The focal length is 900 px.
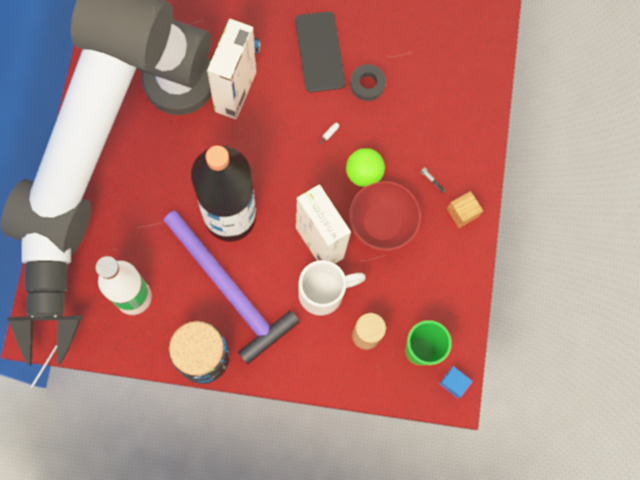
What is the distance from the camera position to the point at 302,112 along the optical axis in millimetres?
1593

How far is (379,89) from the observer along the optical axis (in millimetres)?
1588

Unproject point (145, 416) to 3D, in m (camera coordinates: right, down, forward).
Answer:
(-0.403, 0.407, 2.079)

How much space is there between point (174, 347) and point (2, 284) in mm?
507

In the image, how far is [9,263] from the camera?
1707 mm

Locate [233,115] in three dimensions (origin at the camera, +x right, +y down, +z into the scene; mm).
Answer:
(-151, -217, 1571)

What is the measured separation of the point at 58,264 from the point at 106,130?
9.35 inches

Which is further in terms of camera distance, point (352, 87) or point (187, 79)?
point (352, 87)

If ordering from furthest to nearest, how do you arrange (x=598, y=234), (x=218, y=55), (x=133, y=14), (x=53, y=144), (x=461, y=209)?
(x=598, y=234), (x=461, y=209), (x=218, y=55), (x=53, y=144), (x=133, y=14)

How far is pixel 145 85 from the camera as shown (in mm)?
1556

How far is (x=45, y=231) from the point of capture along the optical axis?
1.37 m

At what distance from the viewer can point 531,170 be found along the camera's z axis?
2.26m

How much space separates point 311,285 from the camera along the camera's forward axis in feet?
4.96

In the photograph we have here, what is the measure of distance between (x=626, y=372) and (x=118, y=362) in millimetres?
1260

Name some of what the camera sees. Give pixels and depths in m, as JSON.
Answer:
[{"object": "bottle", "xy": [123, 285], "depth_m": 1.336}, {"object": "jar", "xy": [199, 352], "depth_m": 1.354}]

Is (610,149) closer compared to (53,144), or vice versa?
(53,144)

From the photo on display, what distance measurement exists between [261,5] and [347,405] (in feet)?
2.40

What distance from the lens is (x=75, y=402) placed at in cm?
208.1
